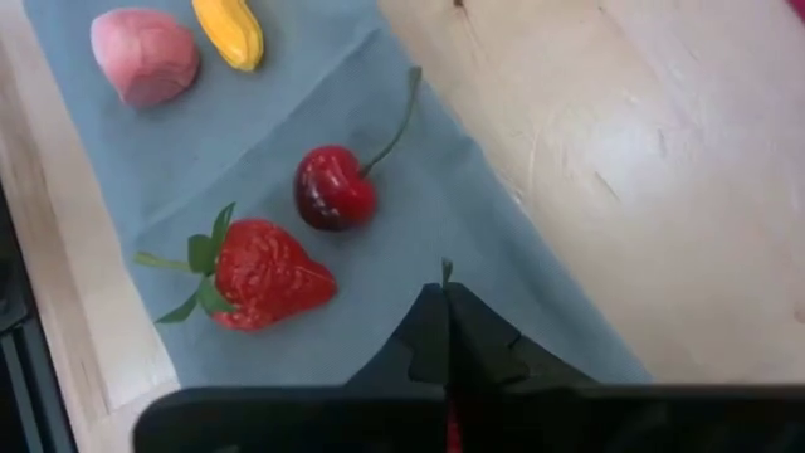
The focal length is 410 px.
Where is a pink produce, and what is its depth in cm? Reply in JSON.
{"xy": [144, 45], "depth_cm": 12.9}
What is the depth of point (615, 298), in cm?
10.8
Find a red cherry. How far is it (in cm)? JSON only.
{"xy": [333, 189], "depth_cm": 11.0}
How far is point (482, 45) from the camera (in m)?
0.125
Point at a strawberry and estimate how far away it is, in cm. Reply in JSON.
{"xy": [264, 283], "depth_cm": 10.7}
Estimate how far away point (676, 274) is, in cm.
10.5
